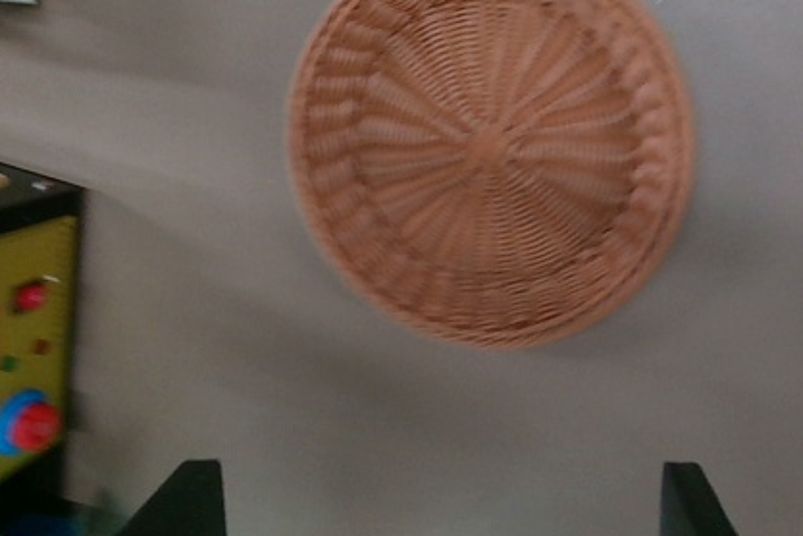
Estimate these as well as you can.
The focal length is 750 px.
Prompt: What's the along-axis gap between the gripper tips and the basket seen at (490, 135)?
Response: Close to 420mm.

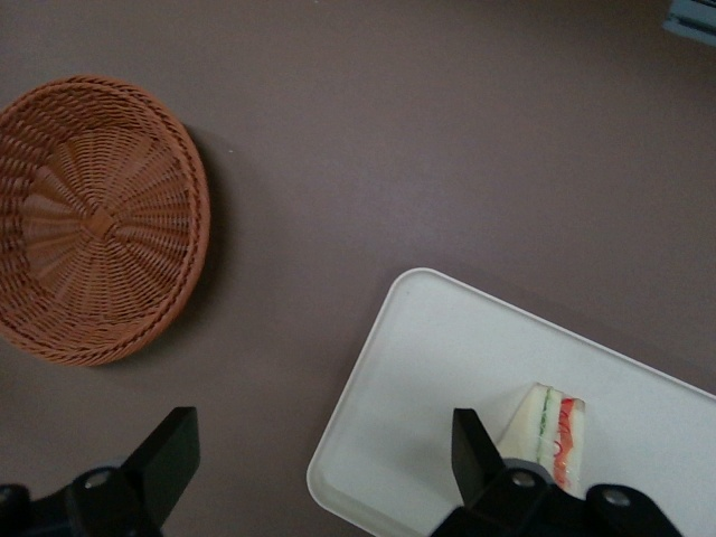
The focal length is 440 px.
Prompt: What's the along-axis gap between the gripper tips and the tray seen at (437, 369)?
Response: Close to 257mm.

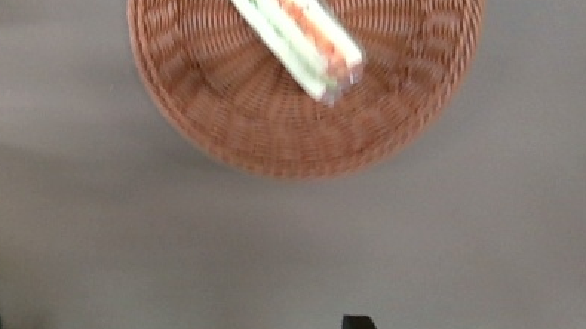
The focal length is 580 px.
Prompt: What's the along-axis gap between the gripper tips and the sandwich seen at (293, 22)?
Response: Close to 296mm.

